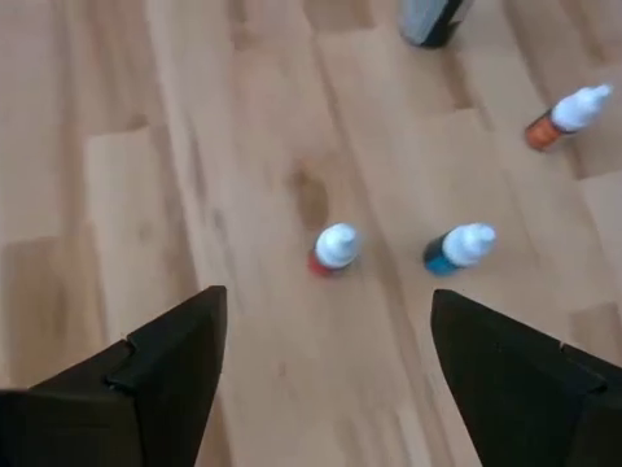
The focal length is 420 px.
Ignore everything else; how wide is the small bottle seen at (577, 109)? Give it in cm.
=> 2 cm
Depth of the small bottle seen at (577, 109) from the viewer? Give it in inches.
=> 8 in
